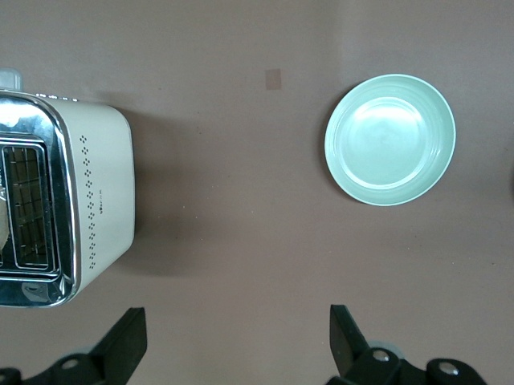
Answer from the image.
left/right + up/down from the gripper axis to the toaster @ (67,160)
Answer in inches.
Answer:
7.7 to the left, 3.4 up
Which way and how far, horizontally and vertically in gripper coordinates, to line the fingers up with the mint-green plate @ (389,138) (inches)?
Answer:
8.4 to the right, 4.9 up
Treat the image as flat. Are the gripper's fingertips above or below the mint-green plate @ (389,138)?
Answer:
below
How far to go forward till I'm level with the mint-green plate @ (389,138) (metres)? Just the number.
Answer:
0.335
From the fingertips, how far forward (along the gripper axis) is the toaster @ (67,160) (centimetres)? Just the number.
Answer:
17.4
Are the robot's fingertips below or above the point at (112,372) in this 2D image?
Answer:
above
